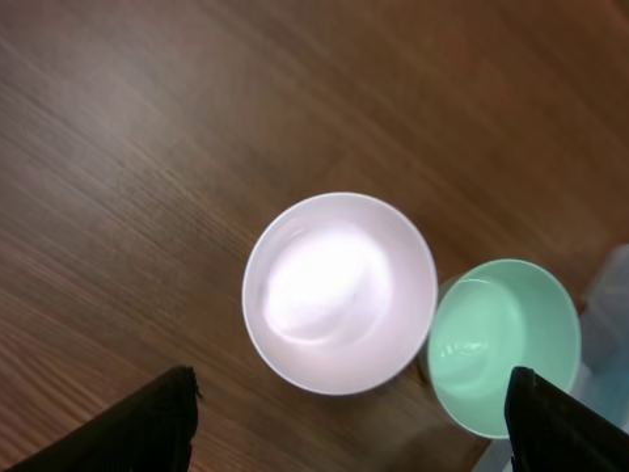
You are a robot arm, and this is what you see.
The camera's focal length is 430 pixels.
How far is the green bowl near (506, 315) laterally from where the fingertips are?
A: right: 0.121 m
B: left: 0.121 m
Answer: A: right: 0.121 m
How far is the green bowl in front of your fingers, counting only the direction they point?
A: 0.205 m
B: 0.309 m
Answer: A: 0.205 m
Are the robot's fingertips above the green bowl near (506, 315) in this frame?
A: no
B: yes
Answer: A: no
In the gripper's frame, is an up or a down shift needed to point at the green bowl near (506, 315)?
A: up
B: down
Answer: B: down
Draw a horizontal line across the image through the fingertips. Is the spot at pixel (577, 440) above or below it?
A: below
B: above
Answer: A: below
